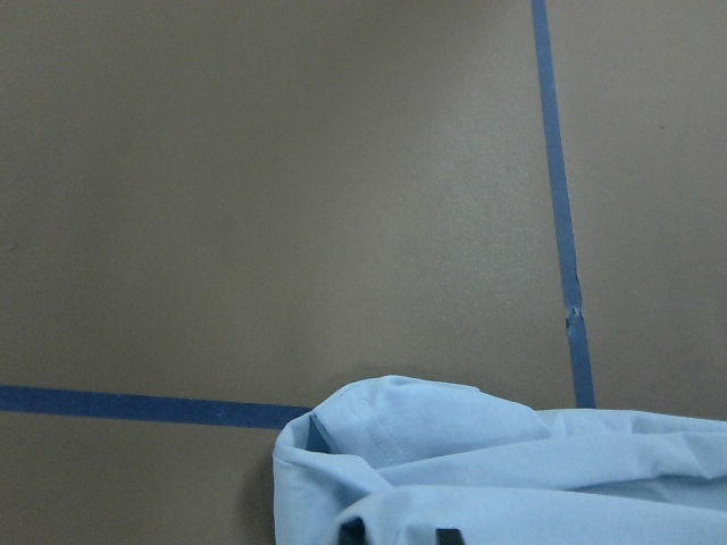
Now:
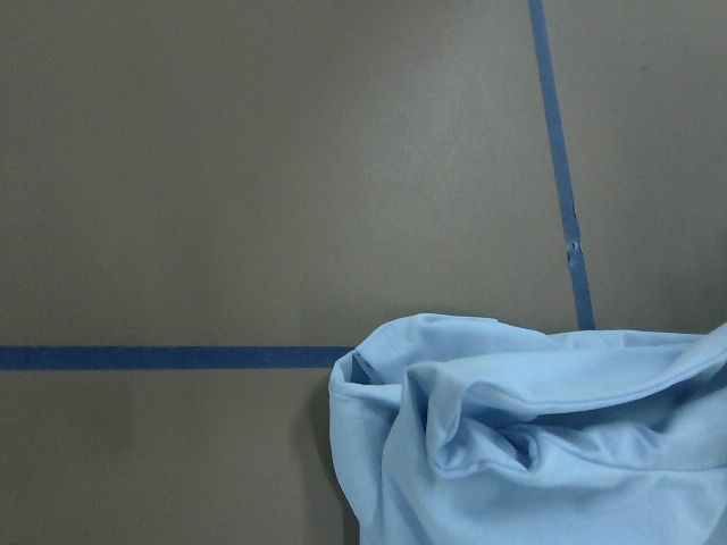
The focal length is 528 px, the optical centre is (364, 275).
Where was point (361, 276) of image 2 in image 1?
[334, 330]
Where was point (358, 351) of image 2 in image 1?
[315, 413]
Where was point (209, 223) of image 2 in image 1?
[178, 266]
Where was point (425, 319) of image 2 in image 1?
[392, 382]
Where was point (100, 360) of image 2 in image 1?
[44, 403]
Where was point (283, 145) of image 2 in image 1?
[265, 192]
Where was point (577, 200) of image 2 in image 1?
[581, 262]
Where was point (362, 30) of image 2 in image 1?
[360, 82]
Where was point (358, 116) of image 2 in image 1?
[347, 165]
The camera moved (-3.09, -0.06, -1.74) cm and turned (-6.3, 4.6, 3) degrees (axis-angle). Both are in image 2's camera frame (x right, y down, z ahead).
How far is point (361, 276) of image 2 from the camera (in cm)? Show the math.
Match in image 1: (334, 330)
Lens distortion: small
Corrected for the turn = (334, 330) rotated by (6.3, -4.6, -3) degrees = (293, 275)
Shift in x = 293 - 361 = -68 px
Pixels from centre = 293 - 364 = -71 px
Depth = (focal length × move right - pixels from centre × move ahead) / shift = (528 × (-3.09) - (-71) × (-1.74)) / (-68) = (-1631.52 - 123.54) / (-68) = -1755.06 / (-68) = 25.8 cm
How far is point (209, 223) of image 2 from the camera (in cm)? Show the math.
Match in image 1: (178, 266)
Lens distortion: small
Corrected for the turn = (178, 266) rotated by (6.3, -4.6, -3) degrees = (126, 218)
Shift in x = 126 - 209 = -83 px
Pixels from centre = 126 - 364 = -238 px
Depth = (focal length × move right - pixels from centre × move ahead) / shift = (528 × (-3.09) - (-238) × (-1.74)) / (-83) = (-1631.52 - 414.12) / (-83) = -2045.64 / (-83) = 24.6 cm
